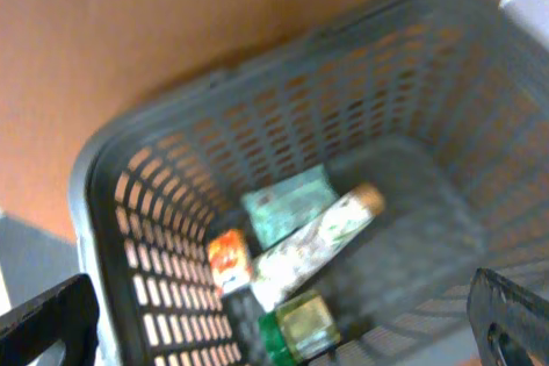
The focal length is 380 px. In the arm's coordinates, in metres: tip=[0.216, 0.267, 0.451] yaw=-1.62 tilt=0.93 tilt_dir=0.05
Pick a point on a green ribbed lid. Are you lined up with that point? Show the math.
Green ribbed lid: pixel (269, 332)
Going straight down, the gripper lands at: (324, 339)
Gap right in the image ~ -0.065 m
Gap up in the image ~ 0.007 m
Image right, in the arm's axes = (cos(yaw), sin(yaw)) = (cos(-1.62), sin(-1.62)) = (-0.049, -0.999)
Image up, in the arm's axes = (-sin(yaw), cos(yaw)) = (0.999, -0.049)
Move = gap right * image right + gap up * image up = -0.065 * (-0.049, -0.999) + 0.007 * (0.999, -0.049) = (0.010, 0.065) m
New position = tip + move = (0.216, 0.267) + (0.010, 0.065) = (0.226, 0.332) m
Distance to move = sqrt(0.010**2 + 0.065**2) = 0.066 m
Lined up (within 0.02 m)? 0.066 >= 0.02, so no
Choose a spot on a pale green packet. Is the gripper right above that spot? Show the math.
Pale green packet: pixel (286, 205)
Going straight down, the gripper lands at: (324, 339)
Gap right in the image ~ -0.049 m
Gap up in the image ~ 0.172 m
Image right, in the arm's axes = (cos(yaw), sin(yaw)) = (cos(-1.62), sin(-1.62)) = (-0.049, -0.999)
Image up, in the arm's axes = (-sin(yaw), cos(yaw)) = (0.999, -0.049)
Move = gap right * image right + gap up * image up = -0.049 * (-0.049, -0.999) + 0.172 * (0.999, -0.049) = (0.174, 0.041) m
New position = tip + move = (0.216, 0.267) + (0.174, 0.041) = (0.390, 0.308) m
Distance to move = sqrt(0.174**2 + 0.041**2) = 0.179 m
Lined up (within 0.02 m)? 0.179 >= 0.02, so no
